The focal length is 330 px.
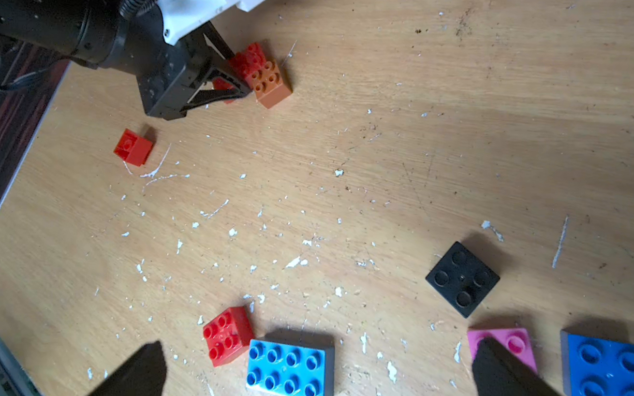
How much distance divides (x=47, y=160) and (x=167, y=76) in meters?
0.381

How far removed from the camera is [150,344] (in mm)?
94

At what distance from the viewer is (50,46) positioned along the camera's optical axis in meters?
0.210

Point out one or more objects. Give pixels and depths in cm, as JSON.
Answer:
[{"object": "light blue long brick", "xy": [291, 371], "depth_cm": 24.1}, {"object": "red square", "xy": [227, 334], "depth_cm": 27.0}]

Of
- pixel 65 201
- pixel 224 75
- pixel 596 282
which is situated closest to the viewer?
pixel 596 282

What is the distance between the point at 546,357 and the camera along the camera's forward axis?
7.87 inches

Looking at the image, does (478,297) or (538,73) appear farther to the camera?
(538,73)

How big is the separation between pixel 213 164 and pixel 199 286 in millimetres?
117

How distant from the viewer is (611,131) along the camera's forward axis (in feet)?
0.686

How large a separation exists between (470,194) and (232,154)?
0.227m

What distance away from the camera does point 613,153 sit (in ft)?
0.678

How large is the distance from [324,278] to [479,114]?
0.168 metres

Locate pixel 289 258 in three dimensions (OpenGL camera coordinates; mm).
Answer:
(-24, -48, -284)

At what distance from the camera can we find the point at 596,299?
0.196 meters

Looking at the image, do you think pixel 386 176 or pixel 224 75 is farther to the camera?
pixel 224 75

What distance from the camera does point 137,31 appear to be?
23.5cm

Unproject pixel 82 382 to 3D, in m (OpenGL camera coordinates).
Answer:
(-0.248, -0.180, -0.351)

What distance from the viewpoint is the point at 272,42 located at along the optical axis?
1.156 feet
